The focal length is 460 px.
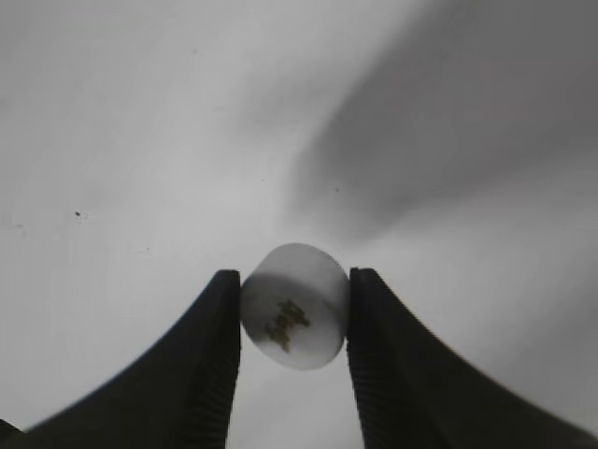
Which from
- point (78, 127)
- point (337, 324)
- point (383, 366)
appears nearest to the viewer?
point (383, 366)

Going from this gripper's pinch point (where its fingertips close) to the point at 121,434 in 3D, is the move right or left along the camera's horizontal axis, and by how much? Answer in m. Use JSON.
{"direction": "left", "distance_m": 0.021}

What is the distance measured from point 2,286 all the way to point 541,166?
211 millimetres

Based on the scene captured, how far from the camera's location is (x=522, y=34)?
0.12 meters

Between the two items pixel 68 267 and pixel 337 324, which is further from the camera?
pixel 68 267

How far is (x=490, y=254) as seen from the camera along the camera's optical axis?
0.471 ft

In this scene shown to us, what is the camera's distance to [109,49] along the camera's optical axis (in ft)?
0.47

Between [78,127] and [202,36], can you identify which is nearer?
[202,36]

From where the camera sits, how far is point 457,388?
0.07 metres

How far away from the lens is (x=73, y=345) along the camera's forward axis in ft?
0.67

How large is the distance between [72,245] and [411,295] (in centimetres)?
12.9

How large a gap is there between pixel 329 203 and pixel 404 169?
0.085 feet

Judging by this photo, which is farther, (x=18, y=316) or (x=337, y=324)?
(x=18, y=316)

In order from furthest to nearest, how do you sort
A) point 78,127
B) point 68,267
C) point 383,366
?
1. point 68,267
2. point 78,127
3. point 383,366

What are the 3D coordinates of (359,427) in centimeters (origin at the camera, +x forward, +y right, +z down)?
(18.9, 2.4, 9.0)

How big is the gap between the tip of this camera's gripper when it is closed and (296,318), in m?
0.006

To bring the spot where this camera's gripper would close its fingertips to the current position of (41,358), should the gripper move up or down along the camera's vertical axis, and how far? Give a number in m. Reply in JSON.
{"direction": "down", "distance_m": 0.044}

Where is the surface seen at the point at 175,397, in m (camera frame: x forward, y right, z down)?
(0.067, -0.018, 0.027)

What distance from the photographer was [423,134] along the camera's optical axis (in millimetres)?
132

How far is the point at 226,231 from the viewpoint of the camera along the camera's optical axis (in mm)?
161

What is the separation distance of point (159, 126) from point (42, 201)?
60 millimetres

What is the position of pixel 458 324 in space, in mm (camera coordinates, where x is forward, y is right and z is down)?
(157, 53, 40)

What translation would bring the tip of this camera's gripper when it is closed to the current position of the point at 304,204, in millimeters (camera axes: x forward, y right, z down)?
(29, 2, -26)

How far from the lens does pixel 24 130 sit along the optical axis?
161mm

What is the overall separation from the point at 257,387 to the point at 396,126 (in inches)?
4.85

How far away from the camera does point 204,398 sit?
73 millimetres

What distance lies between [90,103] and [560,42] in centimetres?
13.9
